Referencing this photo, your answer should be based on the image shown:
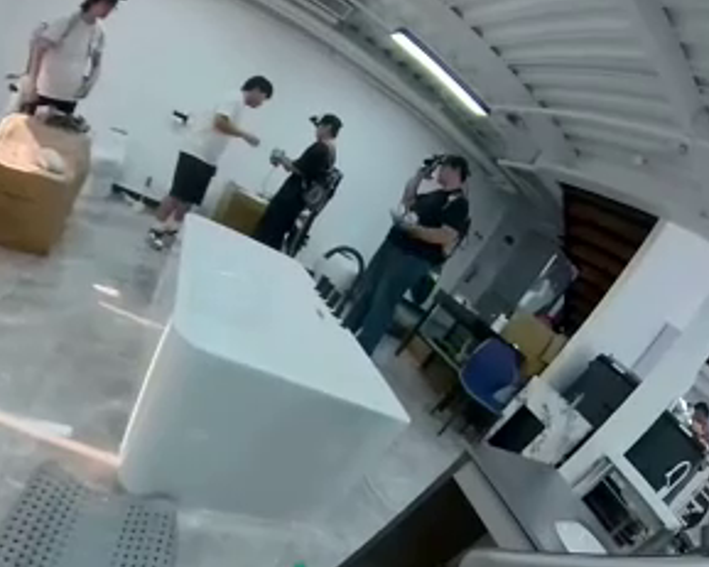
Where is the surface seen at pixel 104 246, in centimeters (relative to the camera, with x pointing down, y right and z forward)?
(-35.6, -174.0, 233.6)

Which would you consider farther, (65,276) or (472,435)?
(472,435)

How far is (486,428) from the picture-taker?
2.938 m

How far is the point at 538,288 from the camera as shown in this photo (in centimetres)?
400.1

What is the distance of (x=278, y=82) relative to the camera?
4.012 metres

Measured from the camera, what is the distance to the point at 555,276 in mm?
4053

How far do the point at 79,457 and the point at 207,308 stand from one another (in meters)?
0.620

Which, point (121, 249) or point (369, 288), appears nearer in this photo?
point (121, 249)

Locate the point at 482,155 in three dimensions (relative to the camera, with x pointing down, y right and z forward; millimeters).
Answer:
(-1656, 1622, 4878)

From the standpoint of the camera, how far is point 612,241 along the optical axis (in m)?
3.852

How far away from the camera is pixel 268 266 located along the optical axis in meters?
1.819

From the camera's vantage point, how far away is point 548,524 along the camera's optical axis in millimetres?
540

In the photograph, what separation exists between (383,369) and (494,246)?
3.513 meters

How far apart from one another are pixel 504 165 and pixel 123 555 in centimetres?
531.5

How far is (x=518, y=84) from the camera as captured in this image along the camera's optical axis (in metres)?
3.330

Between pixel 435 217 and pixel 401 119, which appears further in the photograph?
pixel 401 119

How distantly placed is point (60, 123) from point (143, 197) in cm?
178.6

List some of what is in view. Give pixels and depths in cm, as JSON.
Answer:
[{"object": "mat", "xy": [82, 543], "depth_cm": 60.5}]
